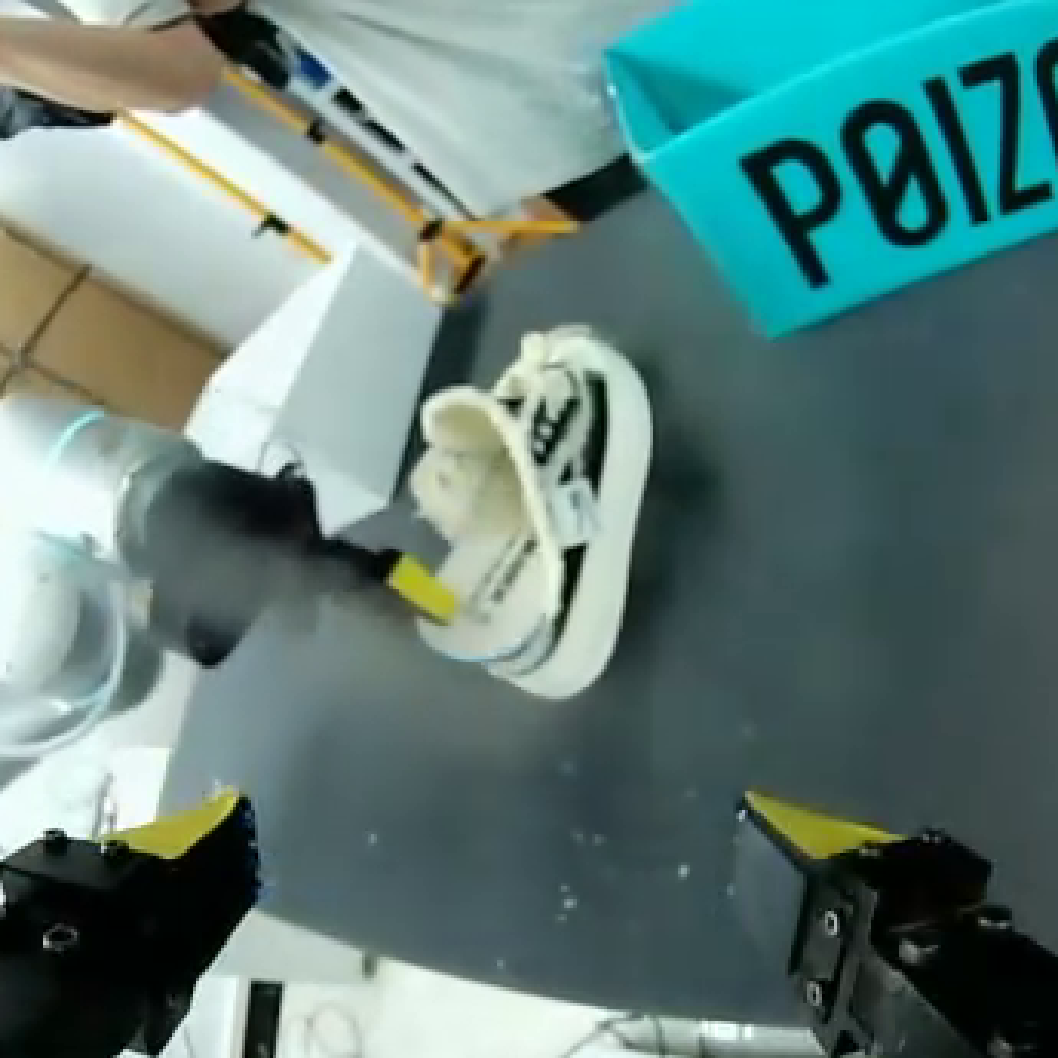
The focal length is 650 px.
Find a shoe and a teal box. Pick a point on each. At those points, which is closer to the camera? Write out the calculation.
Shoe: at (529, 479), depth ≈ 33.6 cm
Teal box: at (964, 127), depth ≈ 21.1 cm
Compare the depths: 21.1 < 33.6
Answer: teal box
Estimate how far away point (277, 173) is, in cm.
181.4
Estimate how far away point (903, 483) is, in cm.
27.9
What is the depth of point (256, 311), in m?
1.856
